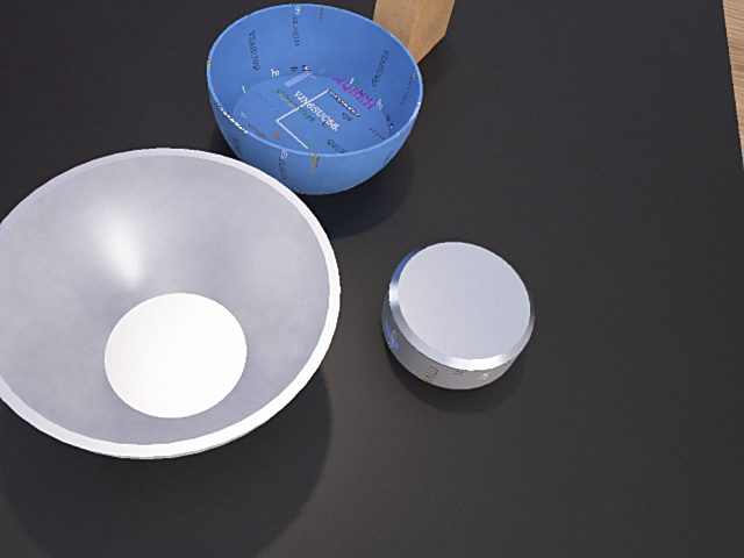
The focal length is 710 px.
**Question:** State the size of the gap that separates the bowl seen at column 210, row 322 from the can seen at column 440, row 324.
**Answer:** 5.1 cm

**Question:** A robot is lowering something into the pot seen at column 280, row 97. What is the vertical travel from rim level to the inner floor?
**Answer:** 4.8 cm

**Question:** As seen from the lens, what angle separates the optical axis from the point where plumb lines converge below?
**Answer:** 33°

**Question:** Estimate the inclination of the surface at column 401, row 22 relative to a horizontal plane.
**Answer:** 90°

